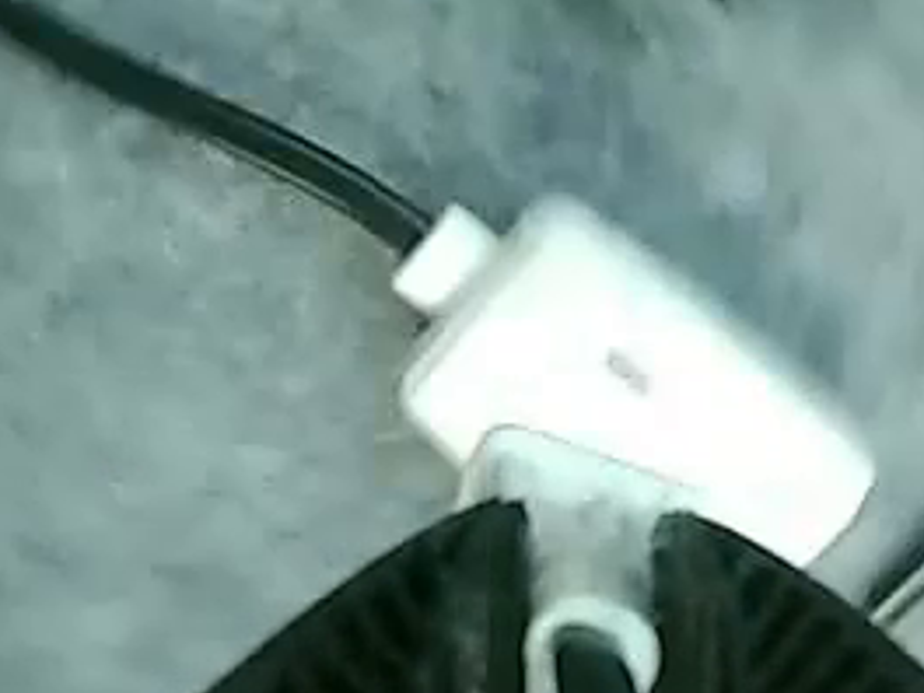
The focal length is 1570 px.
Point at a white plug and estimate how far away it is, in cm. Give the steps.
Pixel: (565, 334)
Edge pixels: (410, 257), (820, 550)
Apparent size = sqrt((820 - 410)^2 + (550 - 257)^2) = 504 px
Actual size: about 5.6 cm
Distance from the camera = focal length * actual size / apparent size = 1570 * 5.6 / 504 = 17.4 cm
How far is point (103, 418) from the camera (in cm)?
18.6
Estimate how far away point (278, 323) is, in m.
0.186
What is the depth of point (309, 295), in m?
0.185
